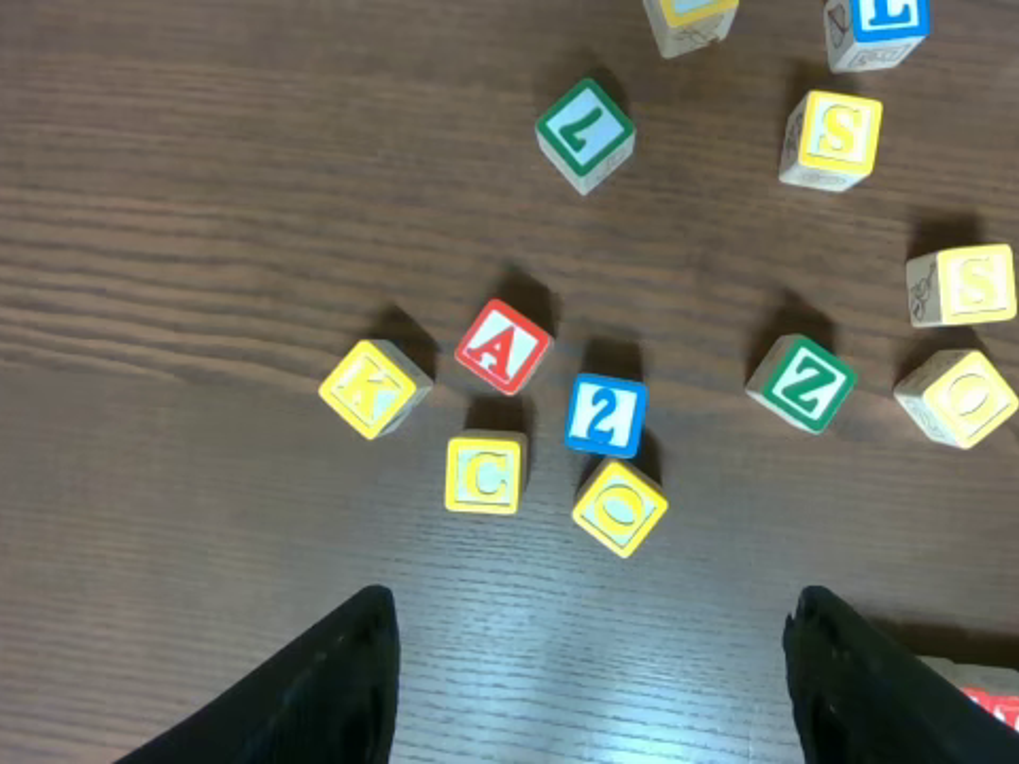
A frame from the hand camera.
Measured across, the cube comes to 3.1 cm.
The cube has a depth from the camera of 27.8 cm.
